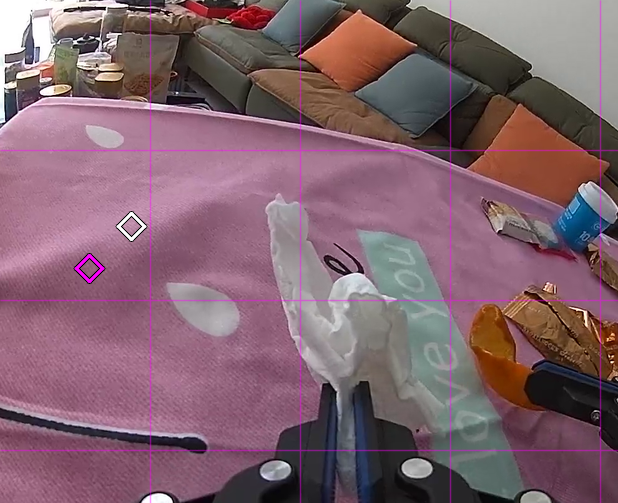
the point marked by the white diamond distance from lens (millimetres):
159
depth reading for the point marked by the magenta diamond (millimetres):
138
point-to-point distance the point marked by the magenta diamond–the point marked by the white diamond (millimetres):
29
